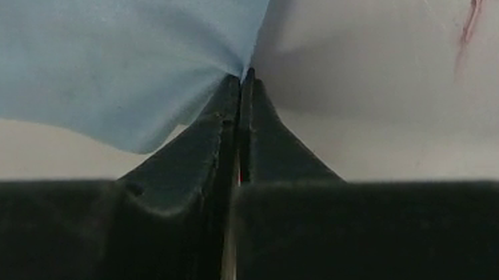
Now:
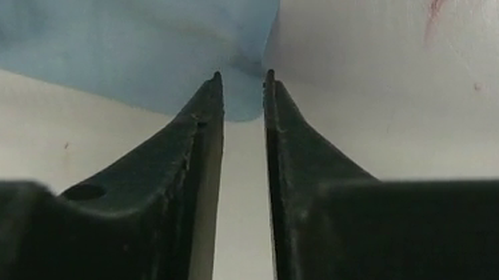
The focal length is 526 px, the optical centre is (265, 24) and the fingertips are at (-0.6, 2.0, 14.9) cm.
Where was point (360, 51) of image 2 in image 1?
[385, 85]
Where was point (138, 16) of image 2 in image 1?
[134, 55]
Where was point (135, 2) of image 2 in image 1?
[131, 40]
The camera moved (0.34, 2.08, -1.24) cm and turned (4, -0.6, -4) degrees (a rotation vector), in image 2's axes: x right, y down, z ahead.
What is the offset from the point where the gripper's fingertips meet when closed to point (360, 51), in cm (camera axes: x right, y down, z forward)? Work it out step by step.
Match in image 1: (385, 85)
Lens distortion: small
Corrected for the turn = (385, 85) rotated by (-4, 0.6, 4) degrees = (386, 131)
Disparity in y = 131 - 51 = 80 px
Pixels from centre = 131 - 24 = 107 px
Depth = (focal length * move down - pixels from centre * move ahead) / disparity = (526 * 2.08 - 107 * (-1.24)) / 80 = (1094.08 - (-132.68)) / 80 = 1226.76 / 80 = 15.3 cm
Right of the camera = (x - centre x) * depth / focal length = (360 - 265) * 15.3 / 526 = 2.8 cm
Down from the camera = (y - centre y) * depth / focal length = (51 - 24) * 15.3 / 526 = 0.8 cm
From the fingertips = (right, down, depth) - fingertips = (2.8, 0.8, 15.3) - (-0.6, 2.0, 14.9) = (3.4, -1.2, 0.4) cm
Would closing now pinch that exact spot? maybe
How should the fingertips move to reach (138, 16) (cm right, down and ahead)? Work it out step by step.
Match in image 1: (134, 55)
Lens distortion: small
Corrected for the turn = (134, 55) rotated by (-4, 0.6, 4) degrees = (136, 83)
Disparity in y = 83 - 16 = 67 px
Pixels from centre = 83 - 24 = 59 px
Depth = (focal length * move down - pixels from centre * move ahead) / disparity = (526 * 2.08 - 59 * (-1.24)) / 67 = (1094.08 - (-73.16)) / 67 = 1167.24 / 67 = 17.4 cm
Right of the camera = (x - centre x) * depth / focal length = (138 - 265) * 17.4 / 526 = -4.2 cm
Down from the camera = (y - centre y) * depth / focal length = (16 - 24) * 17.4 / 526 = -0.3 cm
From the fingertips = (right, down, depth) - fingertips = (-4.2, -0.3, 17.4) - (-0.6, 2.0, 14.9) = (-3.6, -2.3, 2.5) cm
Would closing now pinch that exact spot? no
